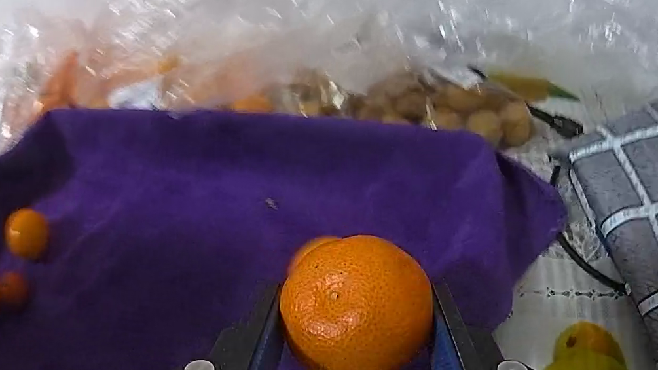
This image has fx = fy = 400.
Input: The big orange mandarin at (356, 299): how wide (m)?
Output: 0.040 m.
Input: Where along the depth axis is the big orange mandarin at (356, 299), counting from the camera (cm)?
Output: 9.5 cm.
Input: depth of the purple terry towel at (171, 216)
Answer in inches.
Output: 8.6 in.
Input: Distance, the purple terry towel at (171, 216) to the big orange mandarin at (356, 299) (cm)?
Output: 16.3 cm.
